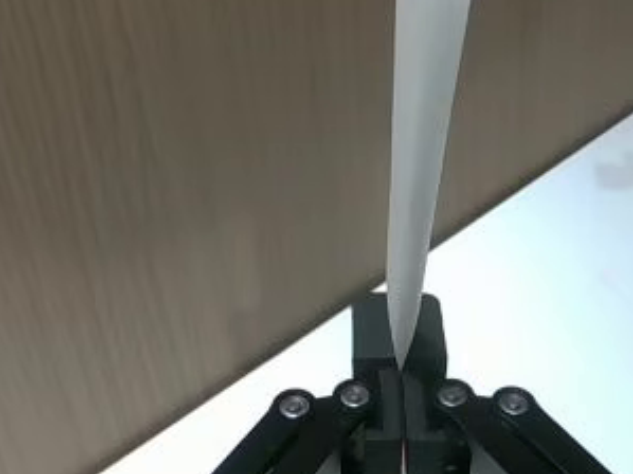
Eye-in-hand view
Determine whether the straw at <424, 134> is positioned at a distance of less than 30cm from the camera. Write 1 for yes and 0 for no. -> 1
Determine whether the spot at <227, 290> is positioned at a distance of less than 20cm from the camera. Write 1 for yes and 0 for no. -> 0
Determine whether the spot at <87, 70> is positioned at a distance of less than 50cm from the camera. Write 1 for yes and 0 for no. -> 1
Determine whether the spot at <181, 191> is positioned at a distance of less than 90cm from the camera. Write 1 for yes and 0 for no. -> 1
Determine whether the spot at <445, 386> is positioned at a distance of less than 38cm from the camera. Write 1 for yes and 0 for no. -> 1
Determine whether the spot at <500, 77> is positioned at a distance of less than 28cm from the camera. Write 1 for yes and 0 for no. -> 0
